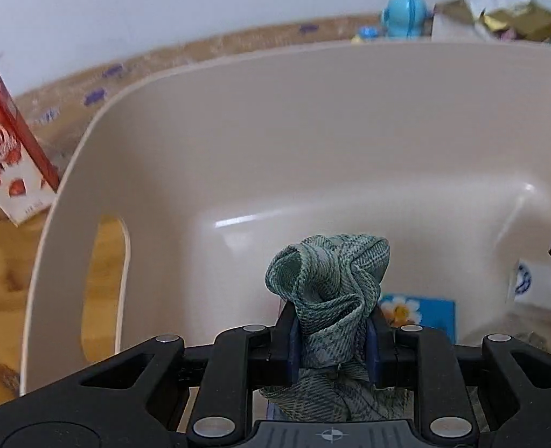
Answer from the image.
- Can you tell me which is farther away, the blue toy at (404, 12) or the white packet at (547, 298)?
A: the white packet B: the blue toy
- B
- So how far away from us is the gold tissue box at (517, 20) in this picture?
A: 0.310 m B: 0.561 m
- A
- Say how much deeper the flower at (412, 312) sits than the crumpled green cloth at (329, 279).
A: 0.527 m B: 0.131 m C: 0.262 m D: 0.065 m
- D
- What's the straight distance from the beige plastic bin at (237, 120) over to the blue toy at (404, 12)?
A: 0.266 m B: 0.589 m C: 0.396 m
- A
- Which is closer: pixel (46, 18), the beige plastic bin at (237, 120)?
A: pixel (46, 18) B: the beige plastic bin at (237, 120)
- B
